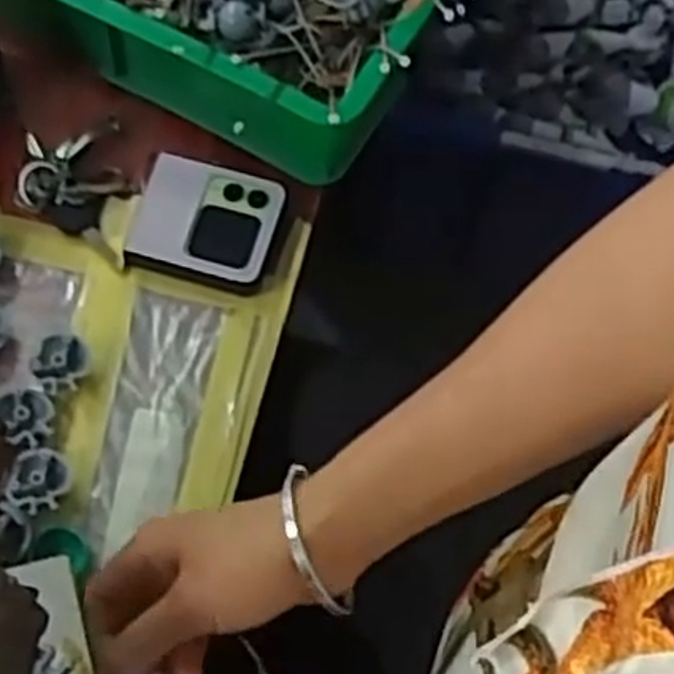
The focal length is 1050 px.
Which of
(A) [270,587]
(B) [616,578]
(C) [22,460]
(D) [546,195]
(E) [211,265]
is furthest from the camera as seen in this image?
(D) [546,195]

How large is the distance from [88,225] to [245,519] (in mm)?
316

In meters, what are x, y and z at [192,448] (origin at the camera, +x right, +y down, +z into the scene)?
(-0.089, 0.068, 0.635)

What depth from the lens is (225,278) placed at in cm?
66.0

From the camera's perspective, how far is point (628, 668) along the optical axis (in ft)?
0.757

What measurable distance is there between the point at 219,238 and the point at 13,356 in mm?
150

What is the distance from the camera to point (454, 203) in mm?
1108

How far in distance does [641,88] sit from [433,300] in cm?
29.6

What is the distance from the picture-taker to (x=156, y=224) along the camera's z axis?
0.666m

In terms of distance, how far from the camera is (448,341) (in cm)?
118.5

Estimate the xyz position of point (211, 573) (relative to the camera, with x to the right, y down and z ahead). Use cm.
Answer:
(-5.1, 9.5, 41.6)

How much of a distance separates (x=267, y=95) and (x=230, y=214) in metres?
0.080

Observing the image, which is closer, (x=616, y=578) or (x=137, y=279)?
(x=616, y=578)

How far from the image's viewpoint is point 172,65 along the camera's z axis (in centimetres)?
68.5

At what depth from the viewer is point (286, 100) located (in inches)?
25.19

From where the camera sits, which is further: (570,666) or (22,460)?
(22,460)

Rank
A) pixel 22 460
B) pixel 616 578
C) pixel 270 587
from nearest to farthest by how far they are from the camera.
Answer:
pixel 616 578
pixel 270 587
pixel 22 460

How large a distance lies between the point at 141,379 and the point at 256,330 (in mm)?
79

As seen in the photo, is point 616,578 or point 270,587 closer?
point 616,578

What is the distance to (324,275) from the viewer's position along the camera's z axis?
3.792 ft

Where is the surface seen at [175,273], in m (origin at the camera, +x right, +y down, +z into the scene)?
(-0.104, -0.041, 0.665)

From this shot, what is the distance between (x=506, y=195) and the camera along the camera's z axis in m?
1.088

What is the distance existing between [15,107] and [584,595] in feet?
1.902
